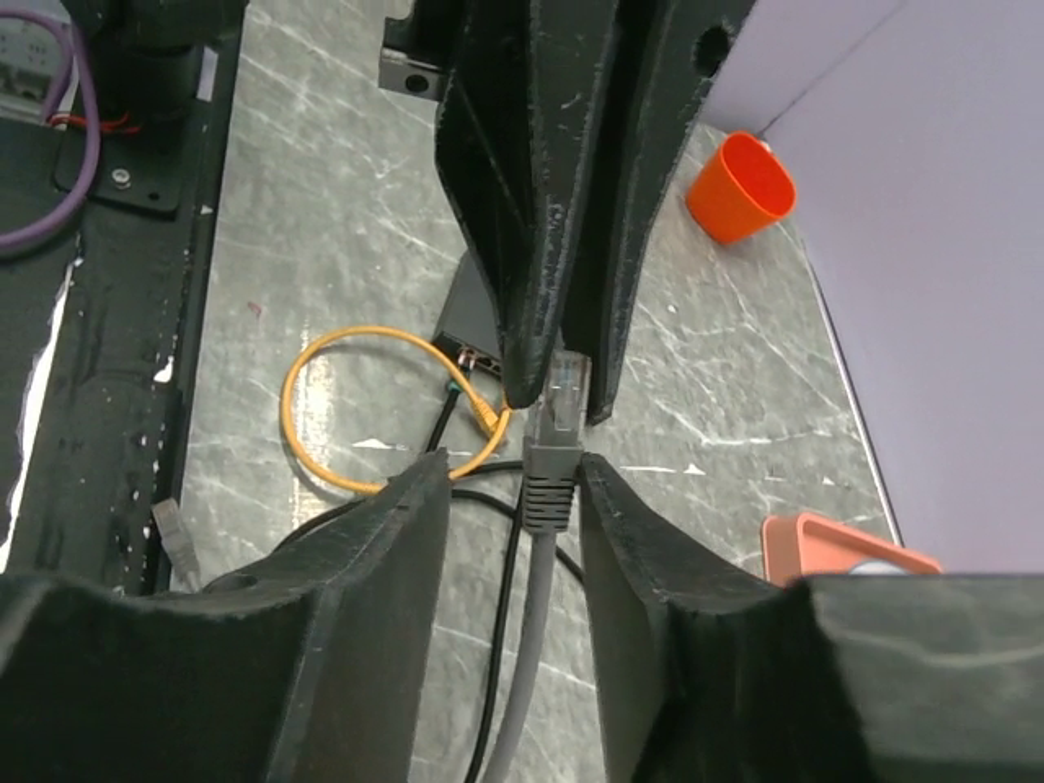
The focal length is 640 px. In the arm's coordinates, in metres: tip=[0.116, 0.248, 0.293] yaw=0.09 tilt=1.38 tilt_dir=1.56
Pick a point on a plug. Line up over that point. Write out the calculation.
Plug: at (566, 377)
Where the gripper would land: (511, 468)
Gap right in the picture ≈ 0.004 m
Gap up in the picture ≈ 0.016 m
Picture right, in the arm's axes = (cos(yaw), sin(yaw)) = (cos(0.09), sin(0.09)) = (0.996, 0.090)
Picture up, in the arm's axes = (-sin(yaw), cos(yaw)) = (-0.090, 0.996)
Move = gap right × picture right + gap up × picture up = 0.004 × (0.996, 0.090) + 0.016 × (-0.090, 0.996) = (0.003, 0.016) m
Goal = tip + move = (0.116, 0.248) + (0.003, 0.016) = (0.119, 0.264) m
Distance to move = √(0.003² + 0.016²) = 0.016 m
Lined up before the move (within 0.02 m)? 0.016 < 0.02, so yes
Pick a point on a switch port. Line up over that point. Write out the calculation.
Switch port: at (477, 353)
Where the gripper would land: (511, 468)
Gap right in the picture ≈ 0.099 m (measured in the arm's xy plane; from this camera angle, the point appears left of the landing spot)
Gap up in the picture ≈ 0.201 m
Picture right, in the arm's axes = (cos(yaw), sin(yaw)) = (cos(0.09), sin(0.09)) = (0.996, 0.090)
Picture up, in the arm's axes = (-sin(yaw), cos(yaw)) = (-0.090, 0.996)
Move = gap right × picture right + gap up × picture up = 0.099 × (0.996, 0.090) + 0.201 × (-0.090, 0.996) = (0.081, 0.209) m
Goal = tip + move = (0.116, 0.248) + (0.081, 0.209) = (0.197, 0.457) m
Distance to move = √(0.081² + 0.209²) = 0.224 m
Lined up before the move (within 0.02 m)? 0.224 ≥ 0.02, so no
